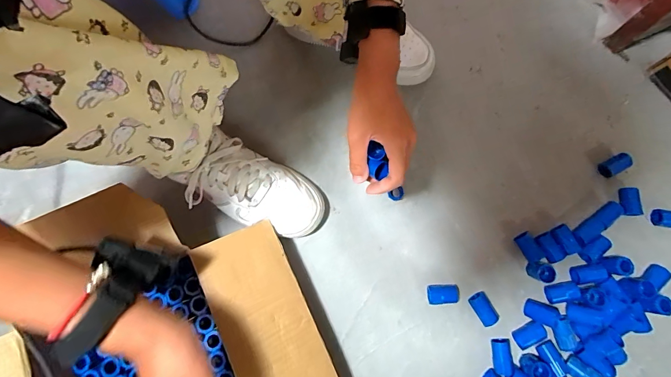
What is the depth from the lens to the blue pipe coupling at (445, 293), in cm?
46.1
